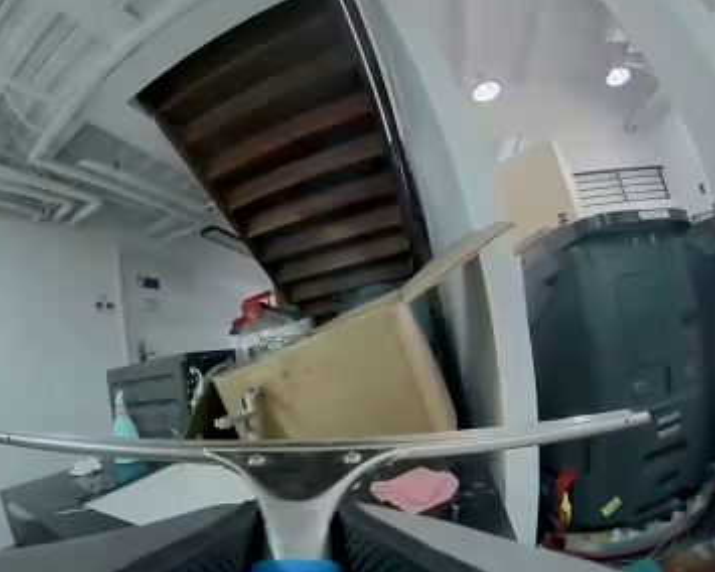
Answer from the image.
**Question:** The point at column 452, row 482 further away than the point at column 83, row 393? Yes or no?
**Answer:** no

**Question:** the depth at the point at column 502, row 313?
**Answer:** 0.78 m

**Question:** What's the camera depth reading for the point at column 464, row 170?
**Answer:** 0.87 m

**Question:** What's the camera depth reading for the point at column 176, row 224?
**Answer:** 2.80 m

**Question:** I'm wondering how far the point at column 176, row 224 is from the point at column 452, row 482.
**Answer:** 3.26 m

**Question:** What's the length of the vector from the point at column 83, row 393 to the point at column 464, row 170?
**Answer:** 2.72 m

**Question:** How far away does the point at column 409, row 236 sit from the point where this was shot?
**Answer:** 2.38 m

